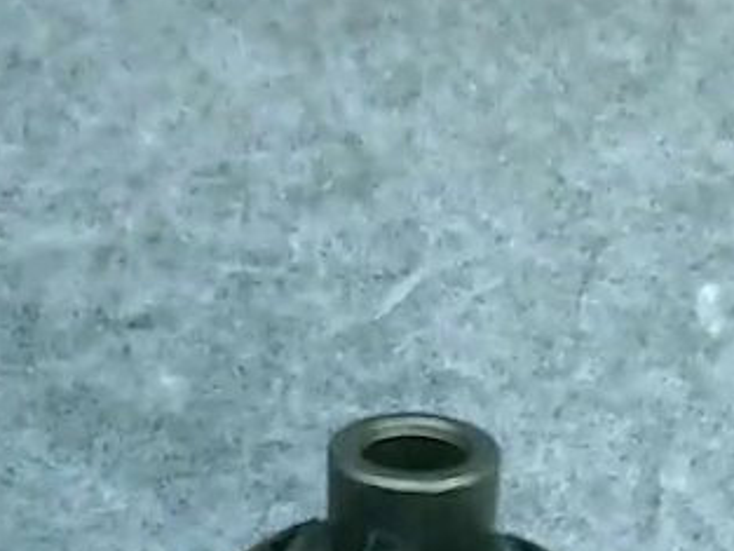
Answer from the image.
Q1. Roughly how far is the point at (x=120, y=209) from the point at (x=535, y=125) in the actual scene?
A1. Approximately 74 millimeters.

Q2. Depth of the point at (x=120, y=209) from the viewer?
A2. Approximately 190 millimeters.

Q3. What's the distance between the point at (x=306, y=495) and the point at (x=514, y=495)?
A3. Approximately 35 millimeters.

